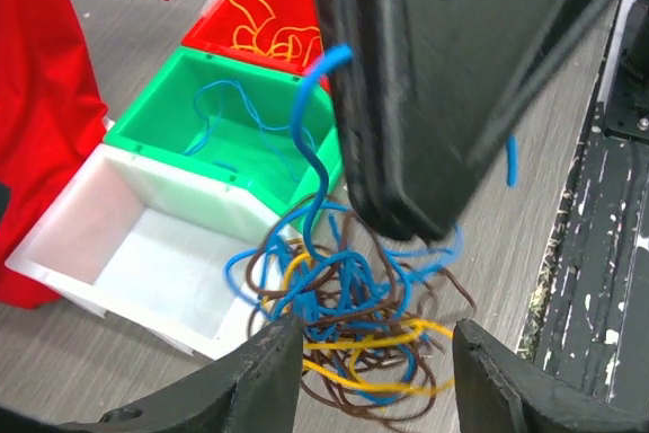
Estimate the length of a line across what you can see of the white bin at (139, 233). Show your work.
Actual size ~ 12.1 cm
Edge pixels: (119, 315), (181, 171)
Size in the image = sqrt((181 - 119)**2 + (315 - 171)**2) = 157 px
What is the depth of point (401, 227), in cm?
7.1
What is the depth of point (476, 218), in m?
0.44
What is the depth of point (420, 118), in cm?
6.7
